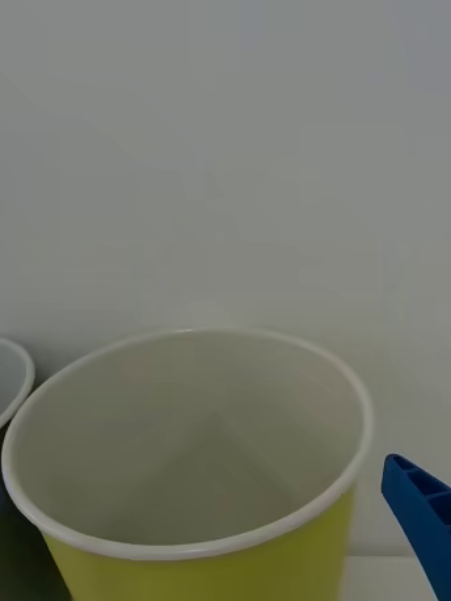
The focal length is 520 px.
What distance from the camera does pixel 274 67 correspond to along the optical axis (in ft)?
1.042

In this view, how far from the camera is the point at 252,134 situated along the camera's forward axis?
0.329m

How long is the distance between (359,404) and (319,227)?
121mm

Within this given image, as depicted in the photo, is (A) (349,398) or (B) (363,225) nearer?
(A) (349,398)

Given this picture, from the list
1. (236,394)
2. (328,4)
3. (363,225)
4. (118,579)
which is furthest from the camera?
(236,394)

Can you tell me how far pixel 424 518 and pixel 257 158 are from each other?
10.14 inches

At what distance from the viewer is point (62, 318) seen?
40.2 cm

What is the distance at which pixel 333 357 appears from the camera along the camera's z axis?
0.334 m

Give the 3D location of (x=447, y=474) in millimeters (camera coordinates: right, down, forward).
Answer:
(180, 141, 421)

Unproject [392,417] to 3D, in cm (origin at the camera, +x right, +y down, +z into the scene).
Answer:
(12.9, 9.1, 40.4)

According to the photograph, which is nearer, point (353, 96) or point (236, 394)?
point (353, 96)

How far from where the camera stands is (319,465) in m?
0.351

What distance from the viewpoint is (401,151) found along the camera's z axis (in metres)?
0.322

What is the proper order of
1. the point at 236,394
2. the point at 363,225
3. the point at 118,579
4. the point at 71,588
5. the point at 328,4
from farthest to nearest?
the point at 236,394 > the point at 363,225 > the point at 328,4 > the point at 71,588 > the point at 118,579

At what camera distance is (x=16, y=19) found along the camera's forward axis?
333mm

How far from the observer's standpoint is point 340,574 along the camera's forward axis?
29.8 centimetres

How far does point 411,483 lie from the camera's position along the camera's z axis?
0.130m

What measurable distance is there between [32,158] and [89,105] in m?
0.058

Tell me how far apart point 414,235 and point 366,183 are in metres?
0.047

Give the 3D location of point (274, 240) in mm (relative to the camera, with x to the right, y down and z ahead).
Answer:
(33, -40, 354)

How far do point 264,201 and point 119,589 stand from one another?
0.241 metres

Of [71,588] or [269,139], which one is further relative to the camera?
[269,139]

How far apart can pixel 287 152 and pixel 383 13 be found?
0.089 metres
